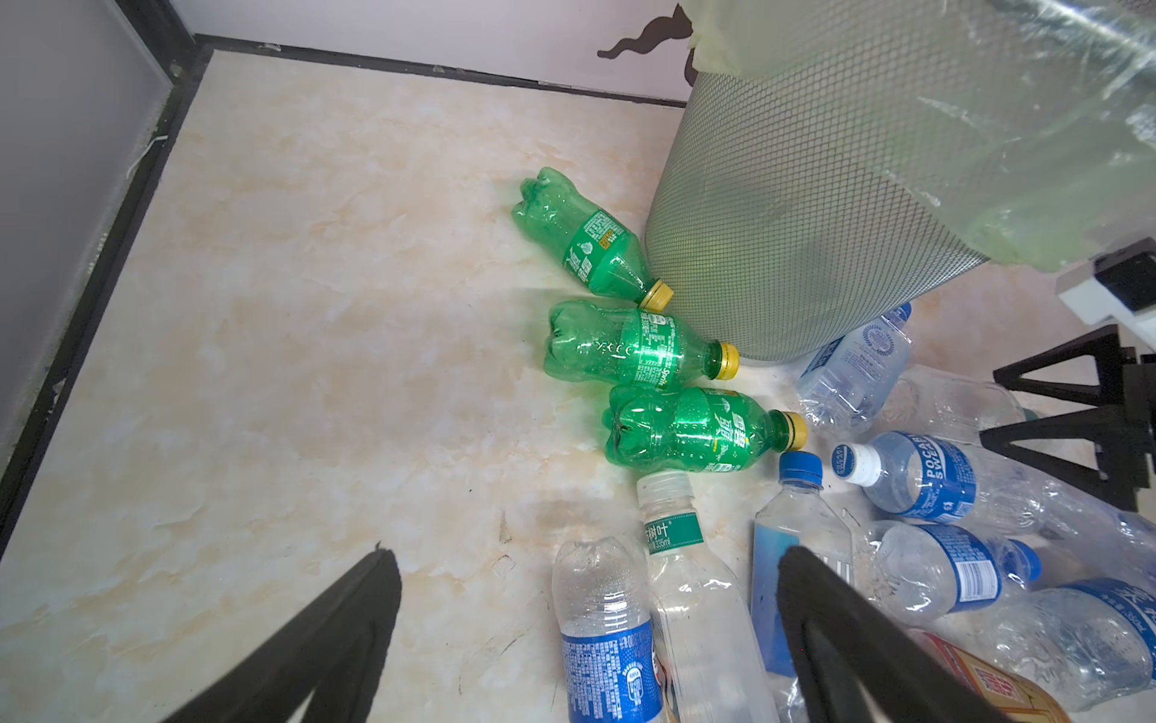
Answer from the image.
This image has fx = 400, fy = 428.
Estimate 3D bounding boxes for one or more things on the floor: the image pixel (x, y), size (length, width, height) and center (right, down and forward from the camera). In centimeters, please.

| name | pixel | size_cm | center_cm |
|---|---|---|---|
| green plastic bottle | [692, 429] | [16.3, 5.3, 5.9] | [9.9, 5.3, 32.0] |
| green plastic bottle | [587, 340] | [15.8, 5.2, 5.9] | [5.3, -0.2, 33.4] |

